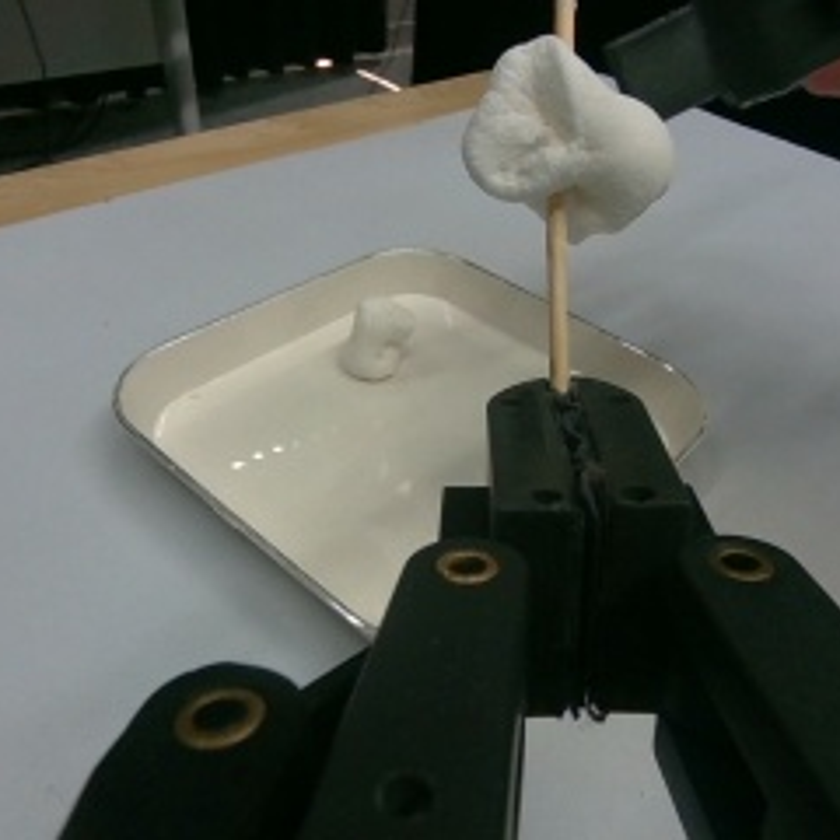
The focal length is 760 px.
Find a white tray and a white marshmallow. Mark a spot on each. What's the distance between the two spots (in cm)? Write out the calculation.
White tray: pixel (320, 453), depth ≈ 24.4 cm
White marshmallow: pixel (376, 344), depth ≈ 26.6 cm
Offset across the image ≈ 4.0 cm
Depth offset = 26.6 − 24.4 = 2.2 cm
Distance = √(offset across the image² + depth offset²) = √(4.0² + 2.2²) = 4.6 cm
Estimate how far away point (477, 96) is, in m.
0.563
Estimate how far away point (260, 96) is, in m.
2.228
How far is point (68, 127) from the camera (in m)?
1.880
